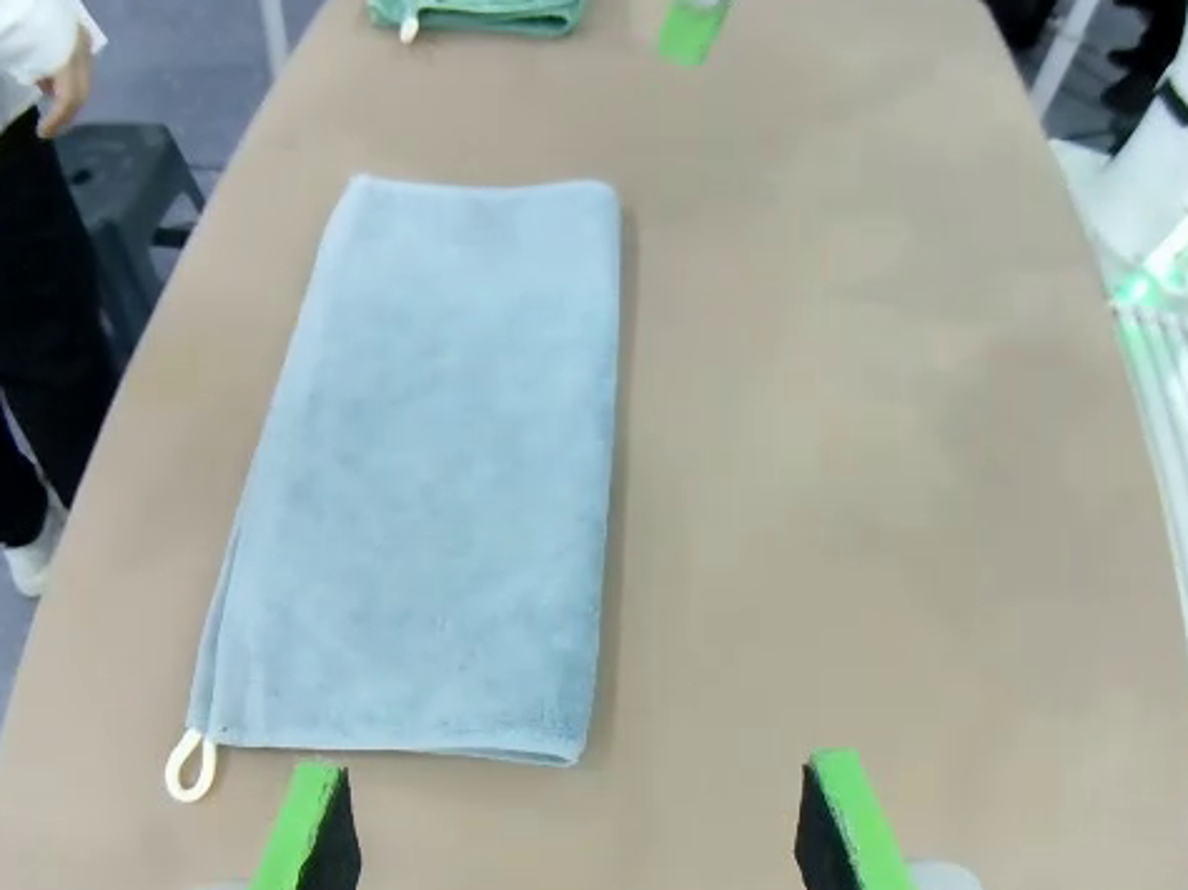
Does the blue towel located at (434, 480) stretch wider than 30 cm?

Nope.

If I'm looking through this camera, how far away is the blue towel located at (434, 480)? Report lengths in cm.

43.3 cm.

